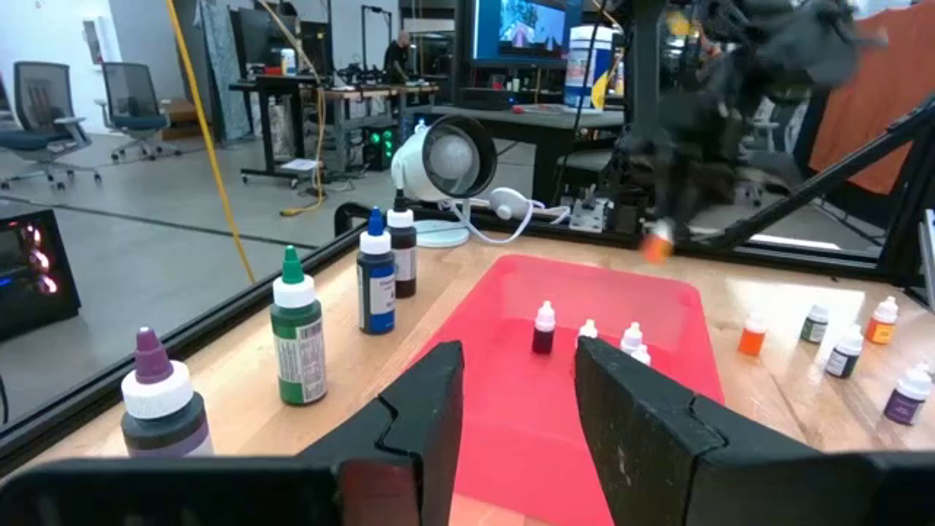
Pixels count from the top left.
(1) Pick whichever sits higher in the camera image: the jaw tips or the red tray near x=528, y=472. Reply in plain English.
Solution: The jaw tips are higher in the camera image.
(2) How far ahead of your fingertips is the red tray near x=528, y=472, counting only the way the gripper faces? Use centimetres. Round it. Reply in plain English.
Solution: Measured along the approach axis, the fingertips are short of the red tray near x=528, y=472 by 11 cm.
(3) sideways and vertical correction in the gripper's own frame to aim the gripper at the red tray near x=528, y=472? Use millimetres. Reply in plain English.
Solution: The sideways and vertical offset from the gripper's axis to the red tray near x=528, y=472 is 21 mm to the right and 141 mm down.
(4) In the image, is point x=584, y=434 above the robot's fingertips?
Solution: No.
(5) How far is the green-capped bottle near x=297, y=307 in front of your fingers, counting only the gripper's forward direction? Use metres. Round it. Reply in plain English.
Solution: The forward offset of the green-capped bottle near x=297, y=307 from the gripper's fingertips along the approach axis is 0.19 m.
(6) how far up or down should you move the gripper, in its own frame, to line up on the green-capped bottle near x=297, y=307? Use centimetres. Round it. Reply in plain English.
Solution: The gripper's vertical error to the green-capped bottle near x=297, y=307, expressed in its own frame, is 8 cm down.
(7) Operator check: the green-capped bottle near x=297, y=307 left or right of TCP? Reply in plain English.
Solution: For alignment with the green-capped bottle near x=297, y=307, the direction of travel is left.
